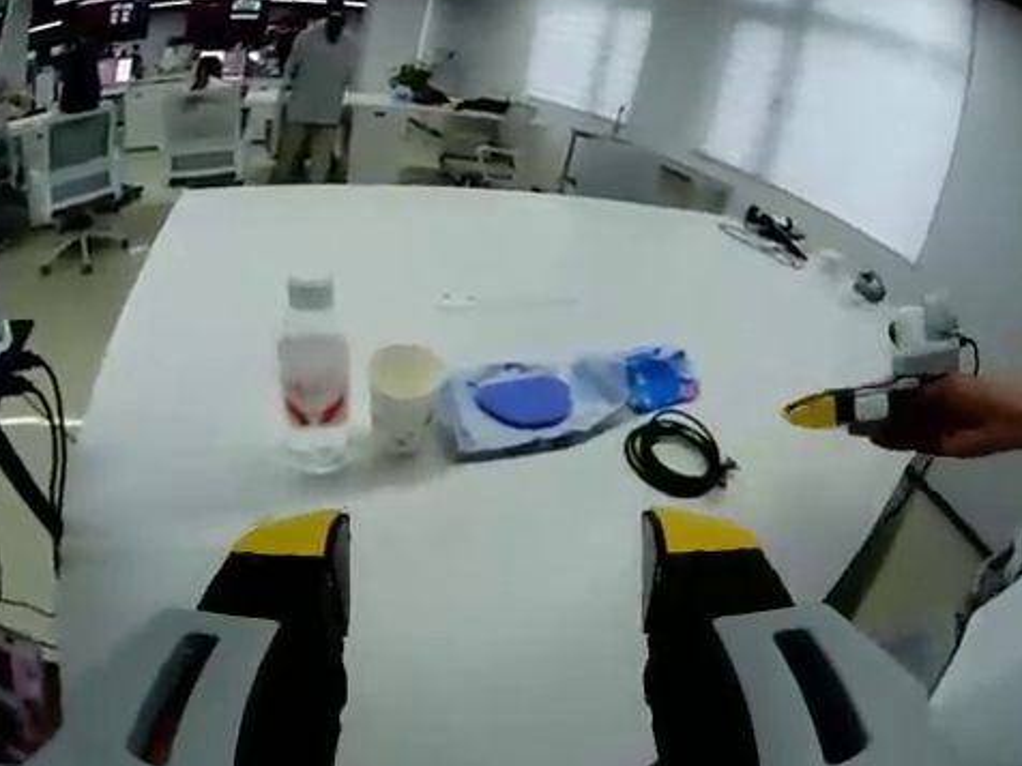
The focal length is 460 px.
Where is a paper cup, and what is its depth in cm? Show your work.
Pixel: (406, 374)
Edge pixels: (407, 346), (407, 453)
Size in the image = 453 - 346 = 107 px
Actual size ≈ 9.7 cm
Depth = focal length · actual size / size in the image = 460 · 9.7 / 107 = 41.7 cm
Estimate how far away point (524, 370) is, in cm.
54.3
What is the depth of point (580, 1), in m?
3.556
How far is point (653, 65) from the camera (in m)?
3.025
